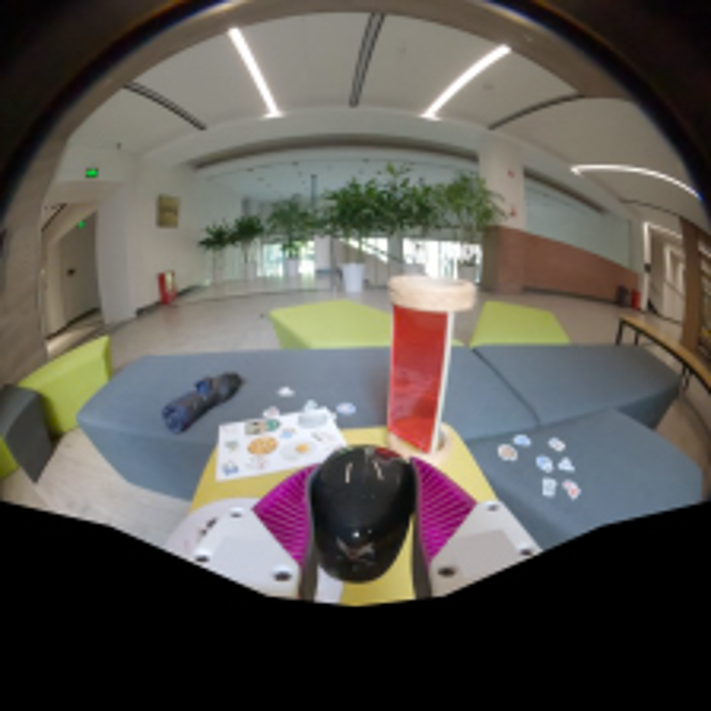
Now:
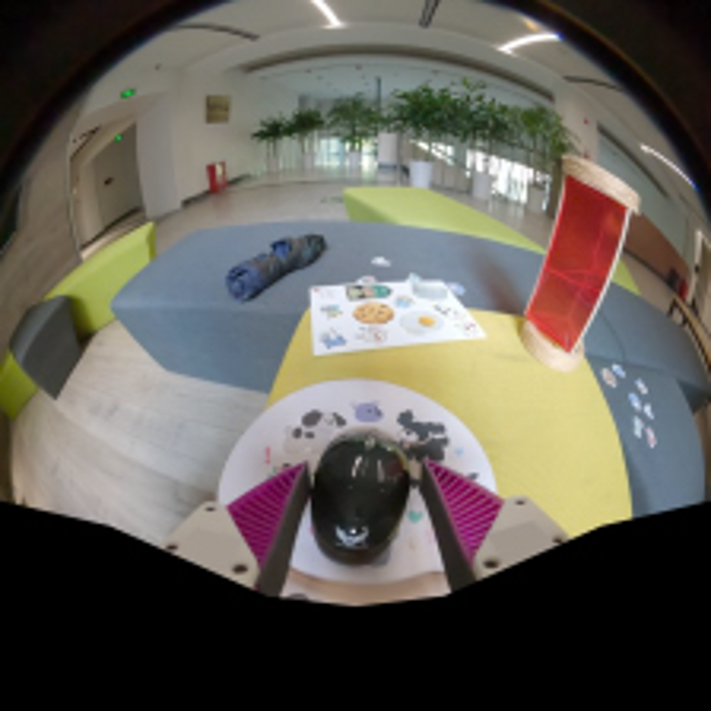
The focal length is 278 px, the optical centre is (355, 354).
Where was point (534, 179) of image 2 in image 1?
[463, 257]
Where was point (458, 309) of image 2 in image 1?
[333, 433]
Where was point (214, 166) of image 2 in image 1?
[164, 275]
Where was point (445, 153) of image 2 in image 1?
[377, 248]
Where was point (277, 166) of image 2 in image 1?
[222, 277]
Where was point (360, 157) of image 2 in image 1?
[298, 263]
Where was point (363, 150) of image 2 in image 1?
[301, 256]
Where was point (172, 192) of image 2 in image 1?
[127, 299]
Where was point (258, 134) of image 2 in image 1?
[204, 242]
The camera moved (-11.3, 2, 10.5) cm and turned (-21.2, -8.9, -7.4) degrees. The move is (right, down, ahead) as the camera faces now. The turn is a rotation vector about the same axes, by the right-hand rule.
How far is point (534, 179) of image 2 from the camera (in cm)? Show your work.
Match in image 1: (463, 257)
Lens distortion: too large to triangulate
Depth by eye: about 307.5 cm
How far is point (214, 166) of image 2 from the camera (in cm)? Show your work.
Match in image 1: (164, 275)
Lens distortion: too large to triangulate
Depth by eye: about 342.4 cm
